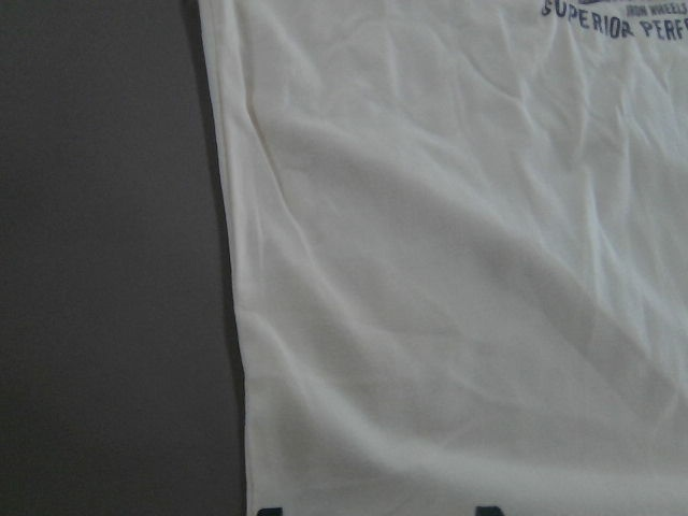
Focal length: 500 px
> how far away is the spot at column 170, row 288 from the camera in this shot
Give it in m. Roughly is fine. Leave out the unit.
0.17
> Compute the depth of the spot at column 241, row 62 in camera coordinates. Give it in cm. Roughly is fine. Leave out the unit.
19
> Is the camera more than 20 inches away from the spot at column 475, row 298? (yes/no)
No
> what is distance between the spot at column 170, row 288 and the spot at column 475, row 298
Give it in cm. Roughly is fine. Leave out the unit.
11
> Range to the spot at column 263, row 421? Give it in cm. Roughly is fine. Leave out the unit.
17
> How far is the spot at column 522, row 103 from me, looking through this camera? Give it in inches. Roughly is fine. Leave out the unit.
8
